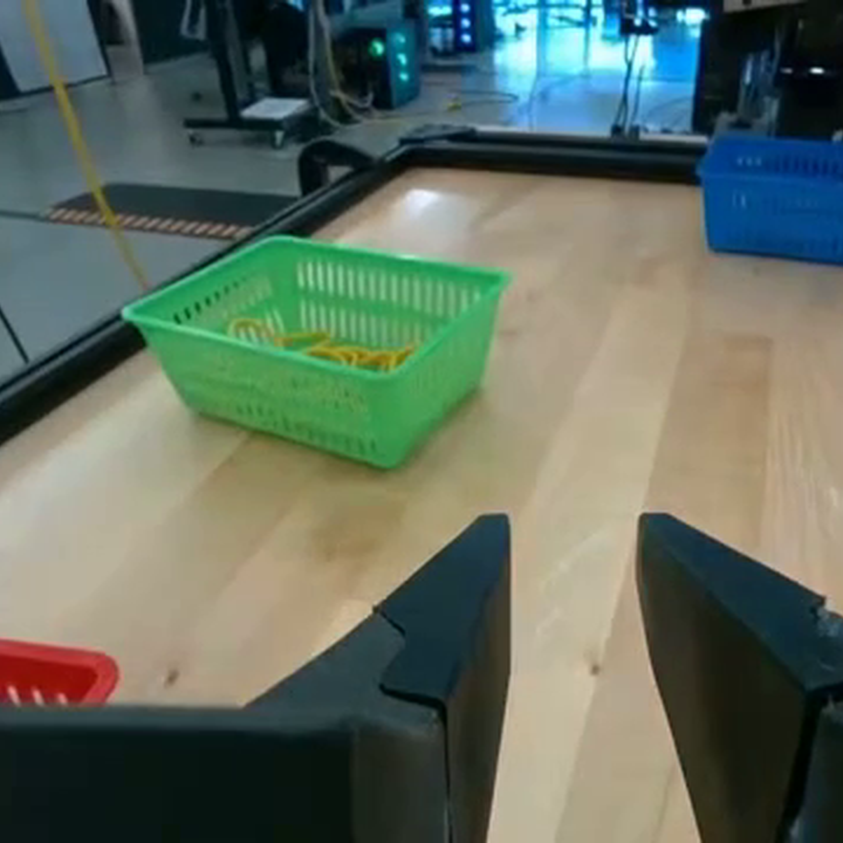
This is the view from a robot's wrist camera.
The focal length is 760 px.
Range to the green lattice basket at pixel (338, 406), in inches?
Approx. 12.5 inches.
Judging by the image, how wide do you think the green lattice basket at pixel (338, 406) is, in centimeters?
Approx. 16.8 centimeters.
